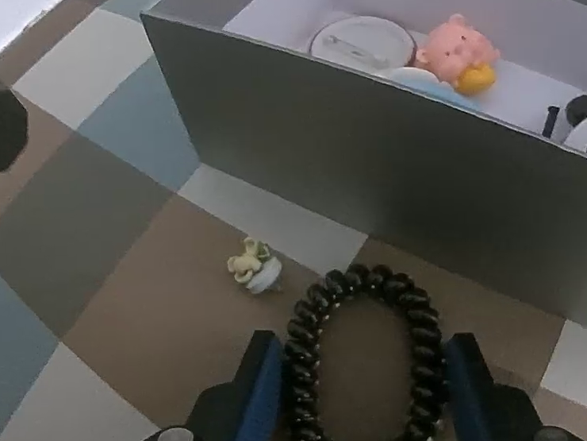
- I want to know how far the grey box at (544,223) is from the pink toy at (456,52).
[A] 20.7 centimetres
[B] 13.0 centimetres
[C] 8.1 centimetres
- C
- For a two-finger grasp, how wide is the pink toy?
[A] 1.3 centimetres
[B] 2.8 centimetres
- B
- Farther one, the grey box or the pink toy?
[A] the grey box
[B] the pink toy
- B
